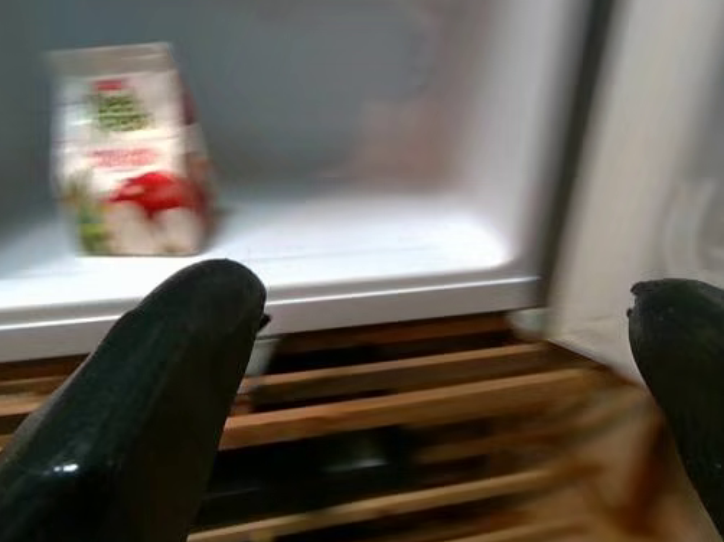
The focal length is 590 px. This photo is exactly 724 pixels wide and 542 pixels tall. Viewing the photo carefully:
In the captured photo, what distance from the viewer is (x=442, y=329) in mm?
360

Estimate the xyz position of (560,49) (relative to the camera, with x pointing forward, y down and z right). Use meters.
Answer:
(0.275, -0.109, 0.098)

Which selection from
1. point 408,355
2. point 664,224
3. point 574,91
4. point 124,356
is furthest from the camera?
point 408,355

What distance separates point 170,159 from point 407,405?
0.19 meters

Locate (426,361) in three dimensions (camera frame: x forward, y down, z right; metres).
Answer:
(0.325, 0.050, 0.036)

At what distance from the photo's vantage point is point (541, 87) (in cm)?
29.3

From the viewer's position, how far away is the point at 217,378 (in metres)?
0.08

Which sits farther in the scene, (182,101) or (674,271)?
(182,101)

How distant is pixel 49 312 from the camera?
30.5cm

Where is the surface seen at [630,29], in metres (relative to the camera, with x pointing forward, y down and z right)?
(0.225, -0.099, 0.110)

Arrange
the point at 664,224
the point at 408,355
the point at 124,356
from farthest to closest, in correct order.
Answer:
the point at 408,355
the point at 664,224
the point at 124,356

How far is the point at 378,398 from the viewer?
29.7 cm

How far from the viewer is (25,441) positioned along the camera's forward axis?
0.200 feet

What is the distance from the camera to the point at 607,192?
252mm

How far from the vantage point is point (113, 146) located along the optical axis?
32.3 centimetres

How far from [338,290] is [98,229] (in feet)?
0.45

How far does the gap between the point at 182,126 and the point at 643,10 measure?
0.799ft

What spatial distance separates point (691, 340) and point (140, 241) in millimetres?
314

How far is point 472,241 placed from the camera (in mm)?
367

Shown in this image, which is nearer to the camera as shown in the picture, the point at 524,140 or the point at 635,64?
the point at 635,64

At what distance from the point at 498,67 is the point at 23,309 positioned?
0.933 ft

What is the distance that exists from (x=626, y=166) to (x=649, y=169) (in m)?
0.04
